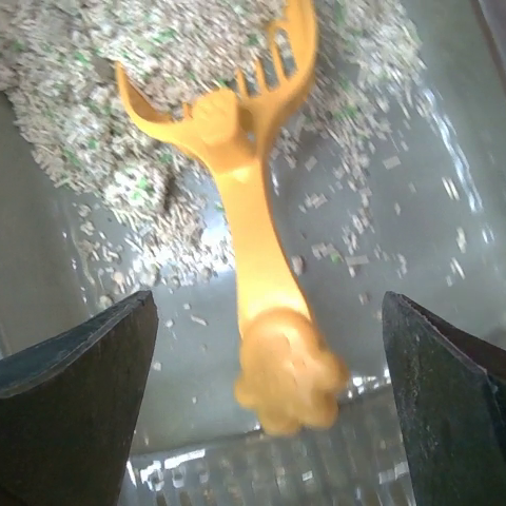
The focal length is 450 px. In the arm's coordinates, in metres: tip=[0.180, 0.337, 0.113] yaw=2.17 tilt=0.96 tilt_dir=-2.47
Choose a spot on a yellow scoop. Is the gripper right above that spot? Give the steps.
Yellow scoop: at (258, 242)
Going straight down, the gripper lands at: (261, 302)
Gap right in the image ≈ -0.001 m
Gap up in the image ≈ 0.024 m
Image right, in the arm's axes = (cos(yaw), sin(yaw)) = (cos(2.17), sin(2.17)) = (-0.564, 0.826)
Image up, in the arm's axes = (-sin(yaw), cos(yaw)) = (-0.826, -0.564)
Move = gap right * image right + gap up * image up = -0.001 * (-0.564, 0.826) + 0.024 * (-0.826, -0.564) = (-0.019, -0.014) m
Target = tip + move = (0.180, 0.337) + (-0.019, -0.014) = (0.161, 0.323) m
Distance to move = sqrt((-0.019)^2 + (-0.014)^2) = 0.024 m
Lined up (within 0.02 m)? 0.024 >= 0.02, so no
